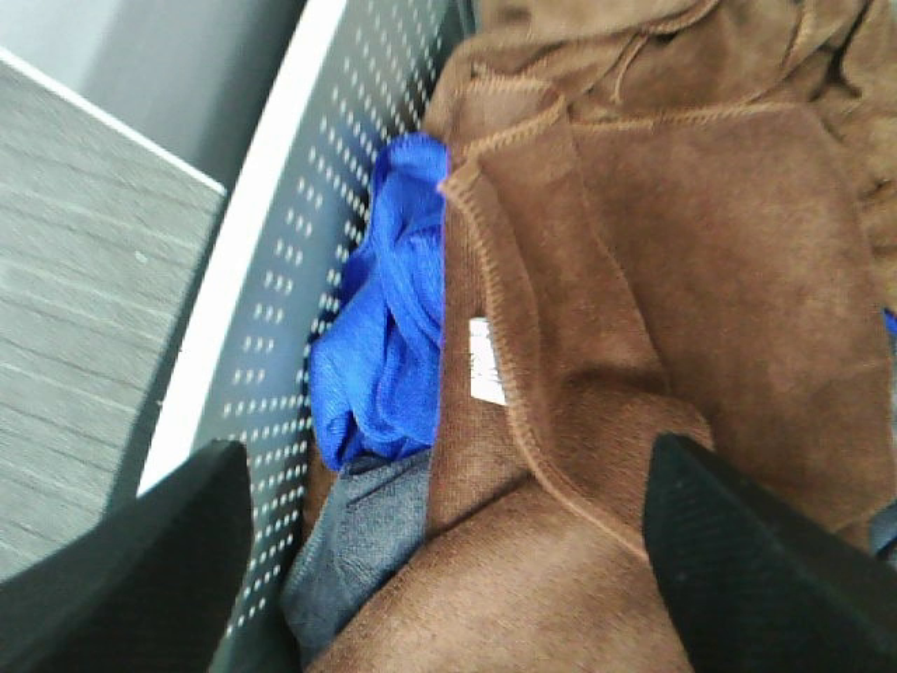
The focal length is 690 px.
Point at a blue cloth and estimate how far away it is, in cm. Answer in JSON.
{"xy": [393, 321], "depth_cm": 27.5}
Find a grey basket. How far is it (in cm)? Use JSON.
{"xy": [302, 281], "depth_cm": 23.8}
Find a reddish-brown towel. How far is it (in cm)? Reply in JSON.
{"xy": [673, 281], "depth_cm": 25.8}
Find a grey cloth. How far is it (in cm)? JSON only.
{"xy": [359, 526], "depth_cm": 25.6}
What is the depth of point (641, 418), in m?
0.222
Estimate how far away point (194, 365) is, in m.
0.191
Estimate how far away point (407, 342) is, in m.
0.270
